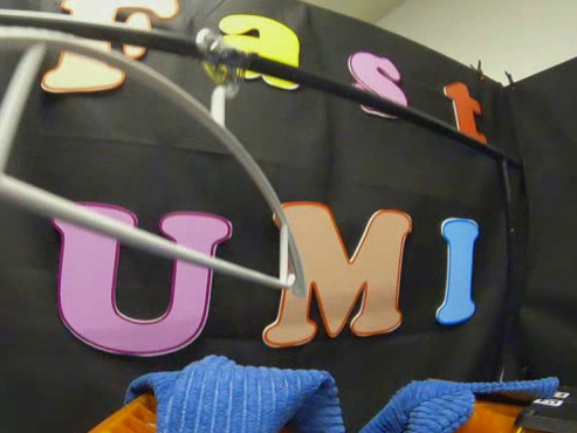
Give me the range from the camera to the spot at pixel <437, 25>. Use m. 1.623
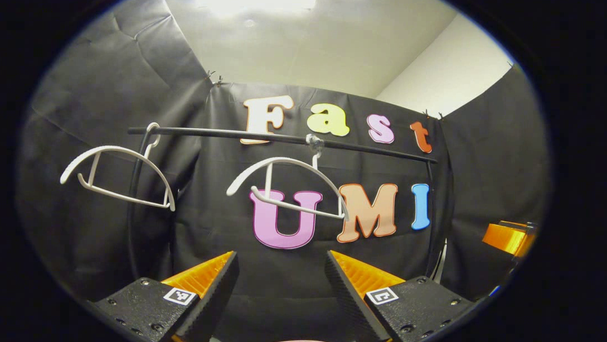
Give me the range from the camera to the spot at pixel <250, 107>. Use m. 0.824
